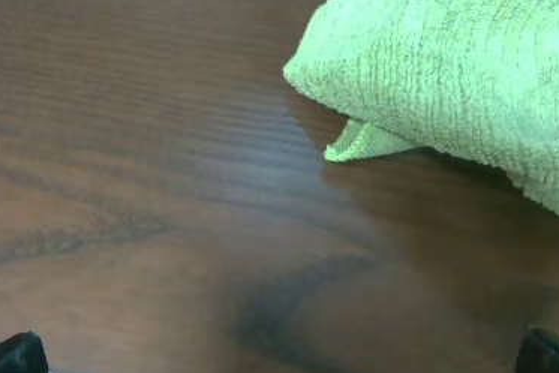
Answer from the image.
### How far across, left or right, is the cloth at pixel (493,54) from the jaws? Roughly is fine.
It comes to 0.08 m to the right.

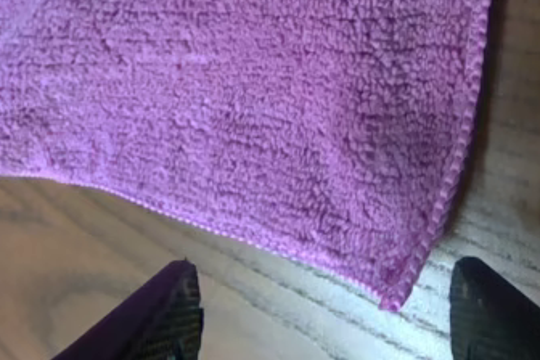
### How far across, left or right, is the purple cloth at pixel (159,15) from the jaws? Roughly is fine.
It comes to 0.04 m to the left.

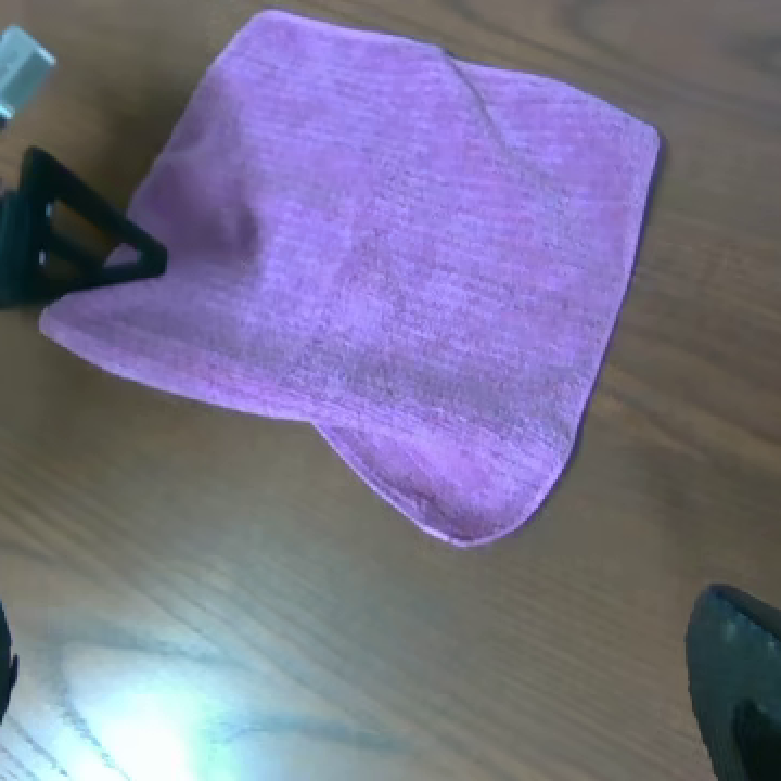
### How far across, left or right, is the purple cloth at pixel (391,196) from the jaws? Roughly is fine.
It comes to 0.03 m to the right.

